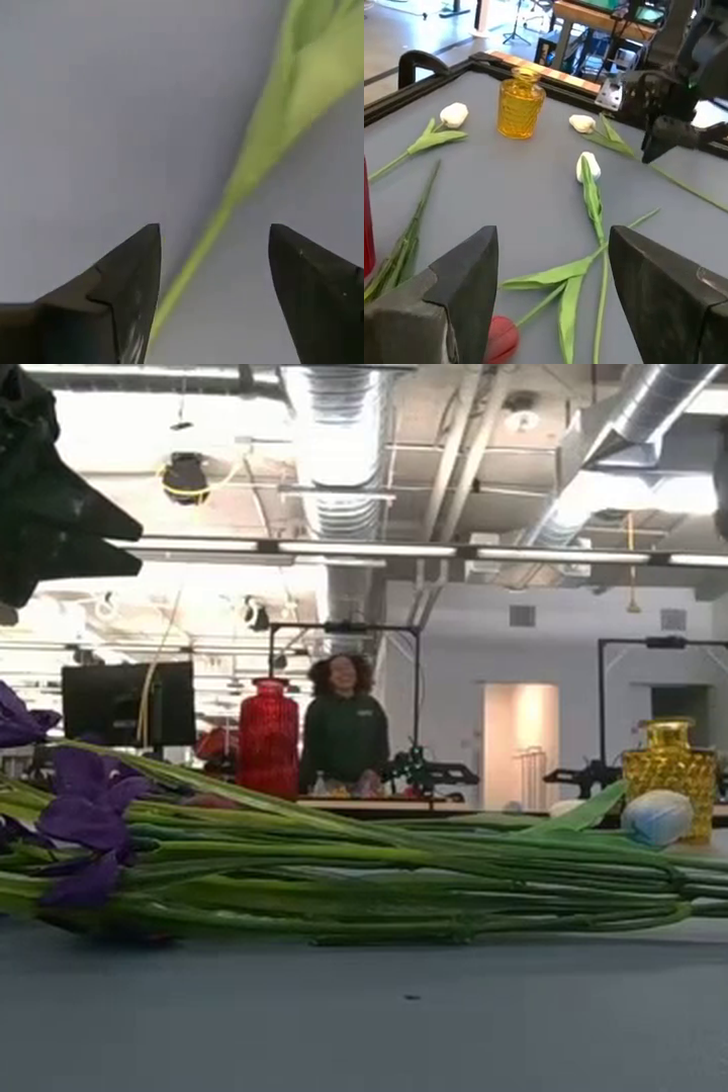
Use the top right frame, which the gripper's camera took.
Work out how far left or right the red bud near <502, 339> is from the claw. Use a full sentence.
The TCP must translate sideways to align with the red bud near <502, 339>, by 2.7 centimetres left.
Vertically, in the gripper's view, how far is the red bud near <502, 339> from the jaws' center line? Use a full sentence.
The tool-frame vertical offset from the gripper line to the red bud near <502, 339> comes out to 13.8 centimetres down.
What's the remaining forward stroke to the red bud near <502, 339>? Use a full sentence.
Along where the gripper points, the separation between its tips and the red bud near <502, 339> is 9.6 centimetres.
